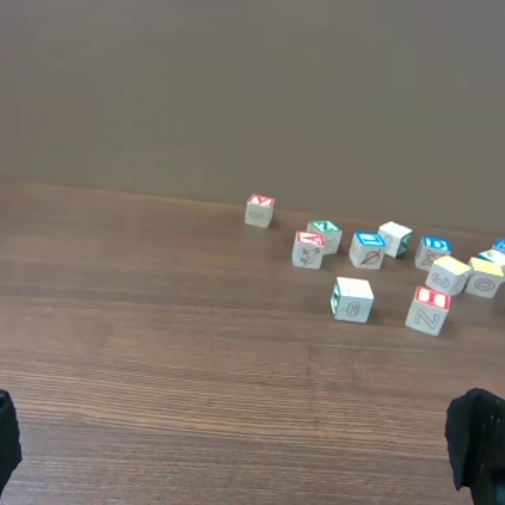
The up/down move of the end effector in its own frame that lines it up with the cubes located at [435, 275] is 16.3 cm down.
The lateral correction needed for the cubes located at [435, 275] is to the right.
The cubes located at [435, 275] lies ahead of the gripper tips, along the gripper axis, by 35.6 cm.
